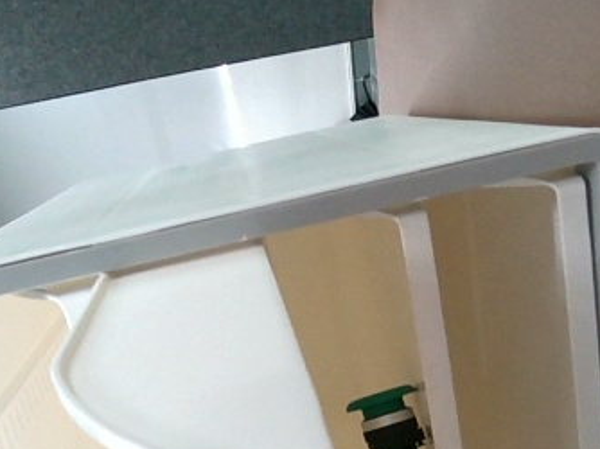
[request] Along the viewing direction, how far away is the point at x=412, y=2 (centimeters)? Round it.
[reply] 55 centimeters.
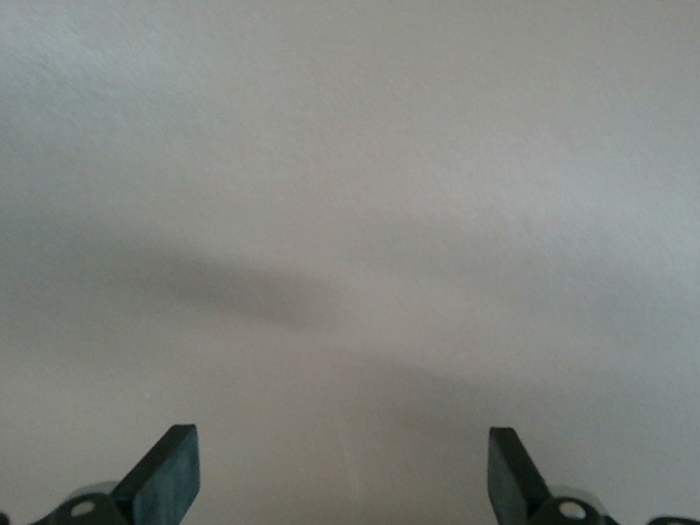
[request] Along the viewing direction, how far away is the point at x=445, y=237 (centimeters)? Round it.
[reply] 26 centimeters.
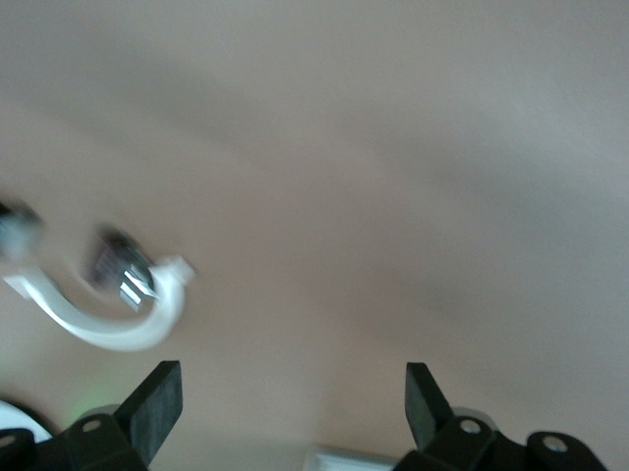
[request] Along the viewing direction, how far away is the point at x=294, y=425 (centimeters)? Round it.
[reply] 51 centimeters.
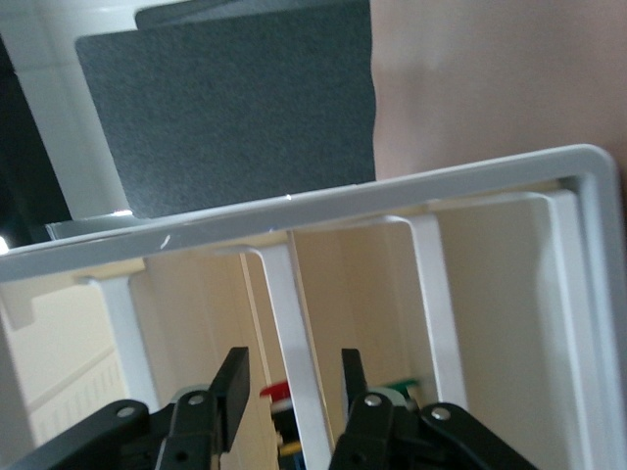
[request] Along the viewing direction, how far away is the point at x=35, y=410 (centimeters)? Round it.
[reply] 18 centimeters.
